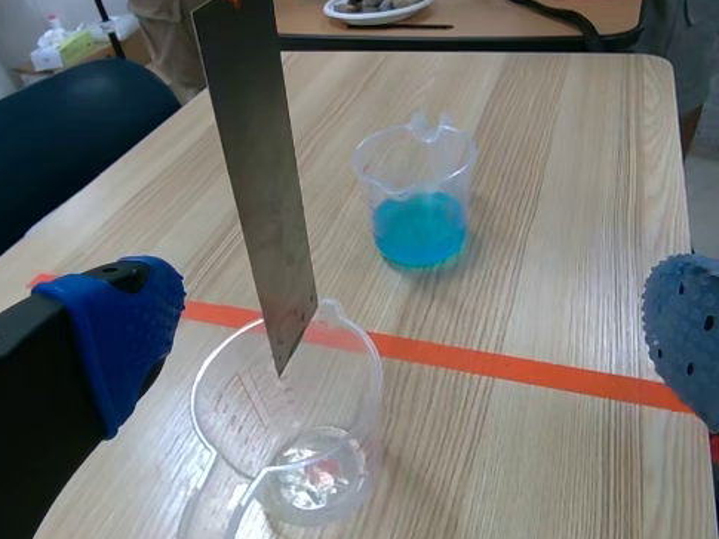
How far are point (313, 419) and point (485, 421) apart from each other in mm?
104

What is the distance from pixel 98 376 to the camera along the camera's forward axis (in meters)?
0.091

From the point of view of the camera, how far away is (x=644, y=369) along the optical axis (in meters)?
0.363

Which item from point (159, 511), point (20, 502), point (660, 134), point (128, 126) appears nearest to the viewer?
point (20, 502)

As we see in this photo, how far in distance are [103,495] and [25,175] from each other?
18.42 inches

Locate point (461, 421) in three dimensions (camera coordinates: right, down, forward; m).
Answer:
(0.062, 0.092, 0.353)

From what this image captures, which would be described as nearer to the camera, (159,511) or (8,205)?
(159,511)

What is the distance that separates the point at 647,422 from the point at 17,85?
8.356 ft

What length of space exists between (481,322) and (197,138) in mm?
440

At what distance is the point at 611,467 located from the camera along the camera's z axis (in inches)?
12.51

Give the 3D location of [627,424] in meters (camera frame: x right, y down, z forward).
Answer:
(0.155, 0.090, 0.336)

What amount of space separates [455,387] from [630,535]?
0.126 meters

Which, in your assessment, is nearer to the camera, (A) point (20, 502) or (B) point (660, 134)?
(A) point (20, 502)

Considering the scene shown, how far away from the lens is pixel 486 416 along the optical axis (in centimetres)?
35.3

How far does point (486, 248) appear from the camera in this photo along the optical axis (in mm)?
473

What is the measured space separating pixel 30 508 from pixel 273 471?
0.179m

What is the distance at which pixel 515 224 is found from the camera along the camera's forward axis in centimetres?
49.0

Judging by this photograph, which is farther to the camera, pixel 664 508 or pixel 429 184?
pixel 429 184

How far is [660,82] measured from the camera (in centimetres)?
65.3

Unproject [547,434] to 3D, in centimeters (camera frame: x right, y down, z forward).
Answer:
(10.9, 9.6, 33.8)

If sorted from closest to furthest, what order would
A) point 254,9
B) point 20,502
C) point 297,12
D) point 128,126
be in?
point 20,502, point 254,9, point 128,126, point 297,12

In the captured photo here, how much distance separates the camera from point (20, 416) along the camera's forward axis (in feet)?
0.254

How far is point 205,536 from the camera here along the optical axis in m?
0.257
